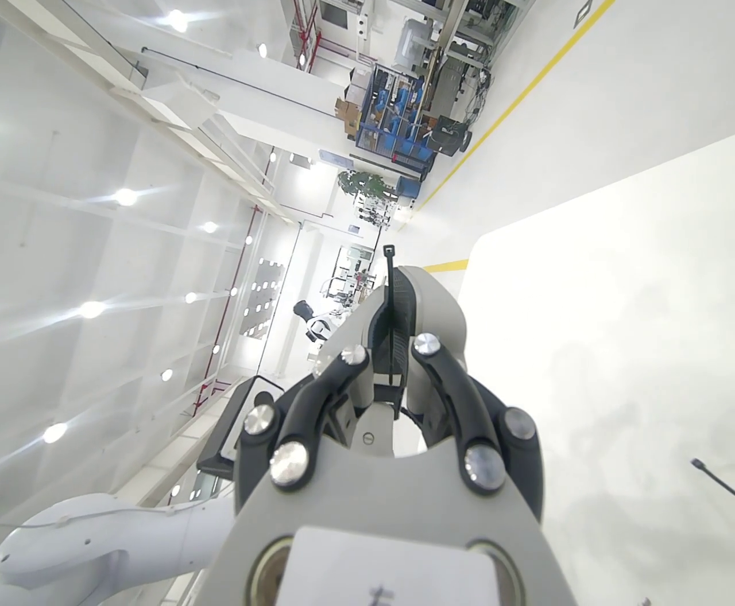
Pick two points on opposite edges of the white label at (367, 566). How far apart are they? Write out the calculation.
Physical size ~ 3.7 cm
Edge pixels: (286, 566), (494, 566)
Size in the image = 494 - 286 = 208 px
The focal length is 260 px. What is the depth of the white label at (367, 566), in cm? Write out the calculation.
Depth = focal length * physical size / size in the image = 260 * 3.7 / 208 = 4.6 cm
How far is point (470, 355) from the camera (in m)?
0.522
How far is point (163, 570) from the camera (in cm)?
37.6
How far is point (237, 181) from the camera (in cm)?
597.8
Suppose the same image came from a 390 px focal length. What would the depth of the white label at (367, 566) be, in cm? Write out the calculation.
Depth = focal length * physical size / size in the image = 390 * 3.7 / 208 = 6.9 cm
